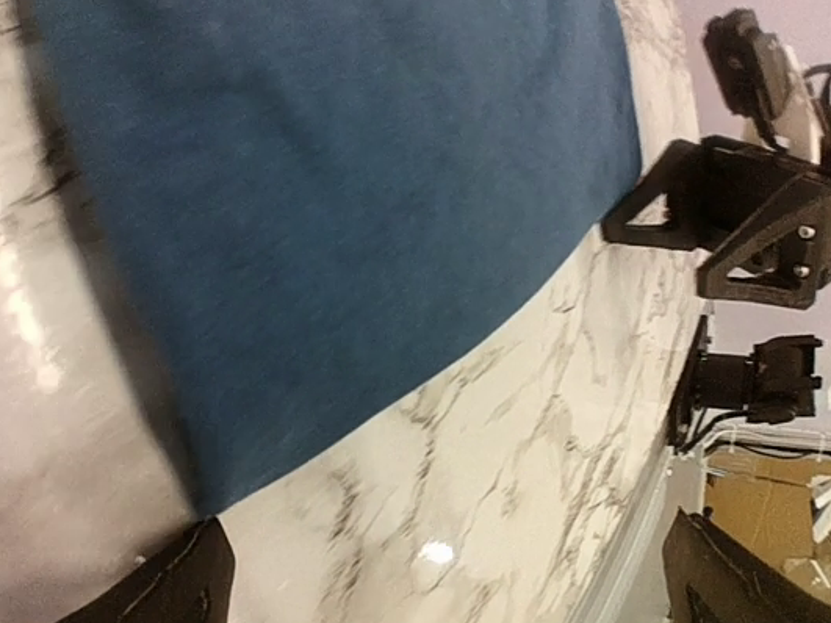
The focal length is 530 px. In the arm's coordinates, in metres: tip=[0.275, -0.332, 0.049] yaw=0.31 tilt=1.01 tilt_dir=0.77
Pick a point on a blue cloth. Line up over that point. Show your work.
Blue cloth: pixel (348, 110)
Spot straight below the gripper: (308, 500)
Offset right in the picture: about 0.007 m
Offset up in the picture: about 0.090 m
Picture right, in the arm's axes = (cos(yaw), sin(yaw)) = (cos(0.31), sin(0.31)) = (0.952, 0.305)
Picture up, in the arm's axes = (-sin(yaw), cos(yaw)) = (-0.305, 0.952)
Move = offset right * picture right + offset up * picture up = 0.007 * (0.952, 0.305) + 0.090 * (-0.305, 0.952) = (-0.021, 0.088) m
Target = tip + move = (0.275, -0.332) + (-0.021, 0.088) = (0.254, -0.244) m
Length of the move = sqrt((-0.021)^2 + 0.088^2) = 0.090 m
Lined up to begin with (within 0.02 m)? 0.090 >= 0.02, so no
